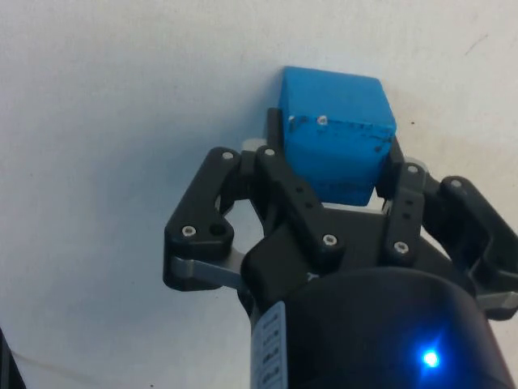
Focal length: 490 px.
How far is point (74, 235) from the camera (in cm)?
33.7
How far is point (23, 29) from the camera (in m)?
0.246
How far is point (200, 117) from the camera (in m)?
0.278
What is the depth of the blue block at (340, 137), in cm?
21.3
